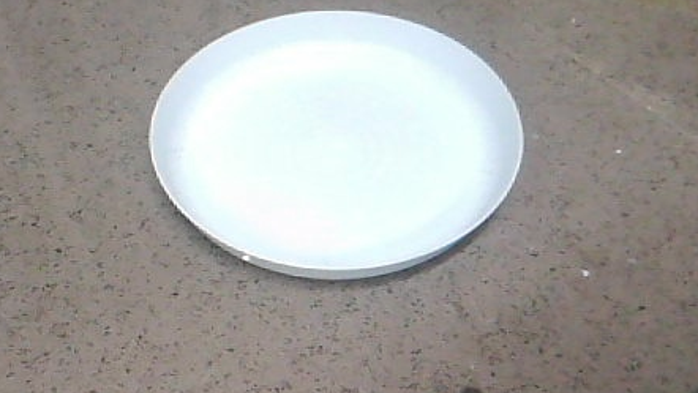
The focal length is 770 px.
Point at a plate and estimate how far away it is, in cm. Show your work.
Position in the image: (332, 144)
Edges: (150, 145), (521, 145)
Apparent span = 521 - 150 = 371 px
Real span: about 18.1 cm
Distance = focal length * real span / apparent span = 770 * 18.1 / 371 = 37.6 cm
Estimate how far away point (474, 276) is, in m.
0.35
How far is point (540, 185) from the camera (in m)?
0.38
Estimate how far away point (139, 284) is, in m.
0.36
